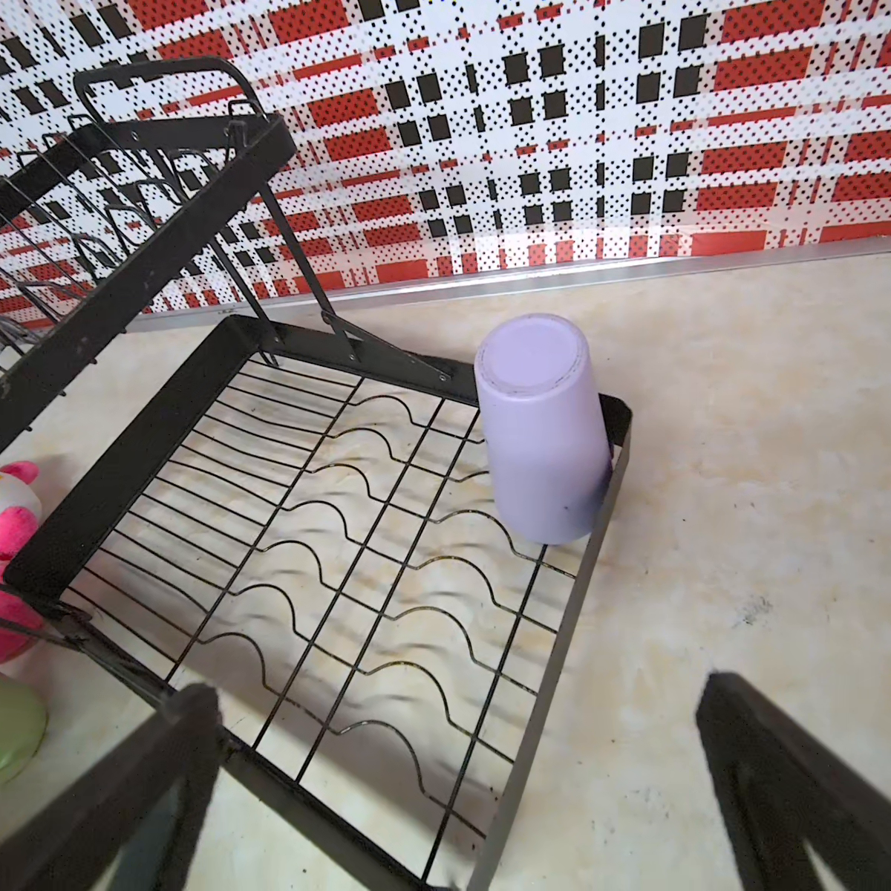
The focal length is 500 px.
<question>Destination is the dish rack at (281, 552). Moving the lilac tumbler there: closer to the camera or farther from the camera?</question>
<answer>Farther</answer>
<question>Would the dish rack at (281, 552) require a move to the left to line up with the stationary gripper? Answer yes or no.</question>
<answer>No</answer>
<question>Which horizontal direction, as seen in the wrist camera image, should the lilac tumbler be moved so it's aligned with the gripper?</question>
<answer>Left</answer>
